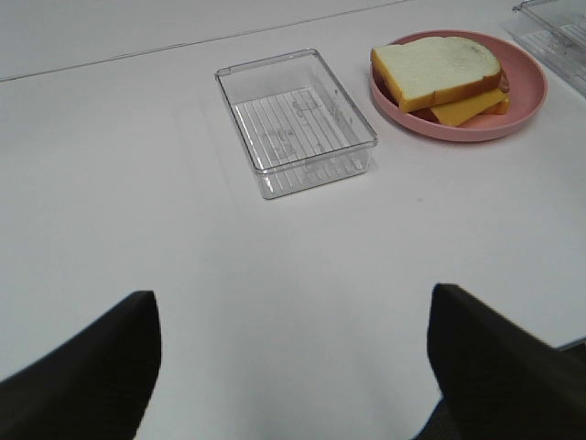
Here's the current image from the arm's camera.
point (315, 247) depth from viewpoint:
434 mm.
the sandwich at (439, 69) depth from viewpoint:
532 mm.
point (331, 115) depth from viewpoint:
563 mm.
